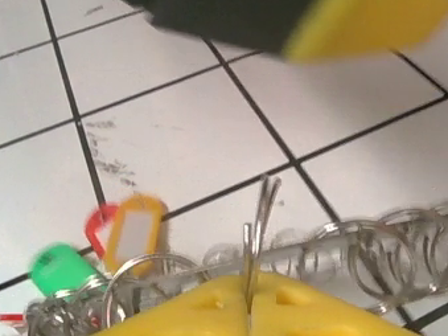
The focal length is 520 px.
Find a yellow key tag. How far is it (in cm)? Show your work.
Pixel: (135, 234)
Edge pixels: (111, 229), (159, 240)
Apparent size = sqrt((159 - 111)**2 + (240 - 229)**2) = 49 px
Actual size ~ 2.5 cm
Depth = focal length * actual size / apparent size = 520 * 2.5 / 49 = 26.5 cm
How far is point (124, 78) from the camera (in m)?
0.349
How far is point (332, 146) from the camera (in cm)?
28.3
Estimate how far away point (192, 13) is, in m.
0.119
